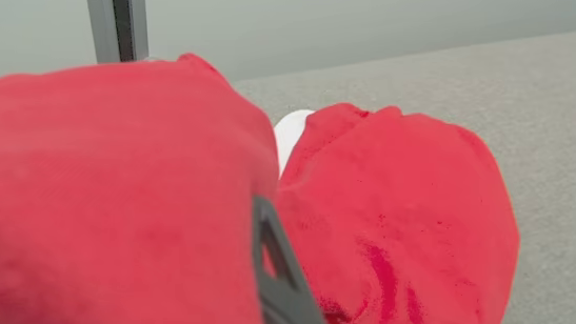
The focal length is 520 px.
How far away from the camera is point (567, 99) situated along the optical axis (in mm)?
477

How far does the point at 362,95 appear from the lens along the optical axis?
0.46 metres

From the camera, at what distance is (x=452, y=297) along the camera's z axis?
0.824 feet

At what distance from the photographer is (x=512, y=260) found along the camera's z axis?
28.3 cm

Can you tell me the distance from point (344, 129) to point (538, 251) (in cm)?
14.2

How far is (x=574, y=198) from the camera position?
0.37 metres

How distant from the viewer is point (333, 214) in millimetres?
251

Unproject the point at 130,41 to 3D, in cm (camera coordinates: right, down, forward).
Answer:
(-21.7, -16.6, 69.4)

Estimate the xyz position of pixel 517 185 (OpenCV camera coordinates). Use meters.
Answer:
(0.160, 0.017, 0.379)

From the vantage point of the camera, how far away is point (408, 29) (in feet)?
3.01

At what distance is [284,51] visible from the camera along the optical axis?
2.713 ft

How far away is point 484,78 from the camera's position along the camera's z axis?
49.9 cm

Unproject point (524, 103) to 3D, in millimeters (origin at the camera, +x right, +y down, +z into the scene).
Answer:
(202, -50, 467)

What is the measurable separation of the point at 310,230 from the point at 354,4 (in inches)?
25.75
